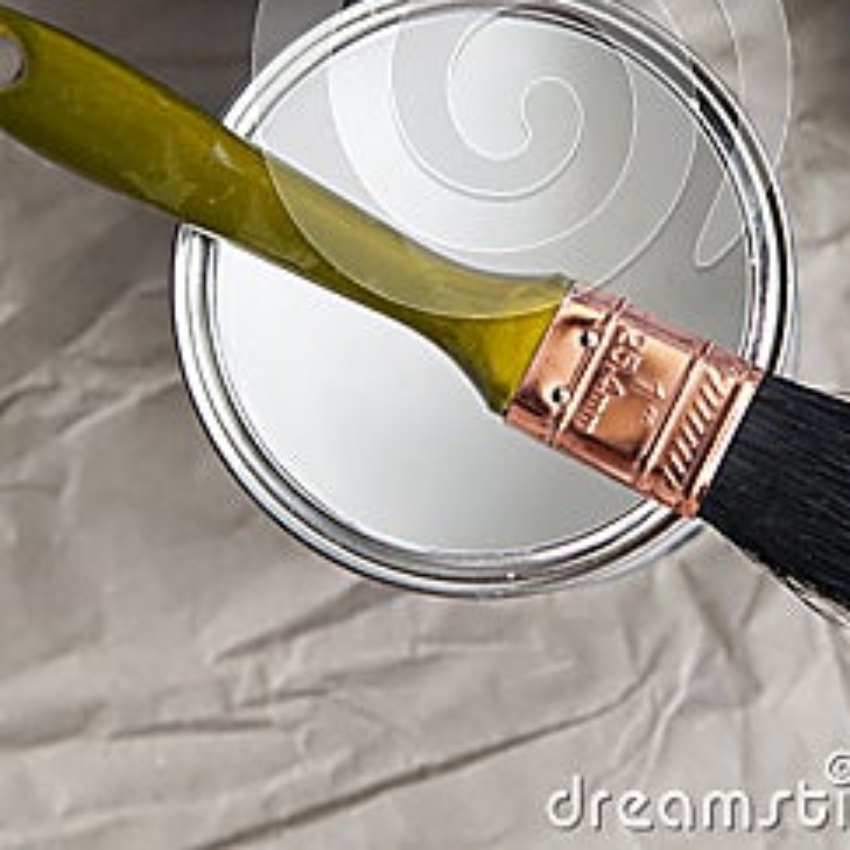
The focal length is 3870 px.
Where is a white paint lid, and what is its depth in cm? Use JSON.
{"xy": [484, 197], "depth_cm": 67.8}
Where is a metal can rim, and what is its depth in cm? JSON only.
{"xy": [641, 515], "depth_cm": 65.2}
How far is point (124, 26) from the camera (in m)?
0.74
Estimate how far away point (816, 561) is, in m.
0.62
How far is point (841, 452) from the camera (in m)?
0.62
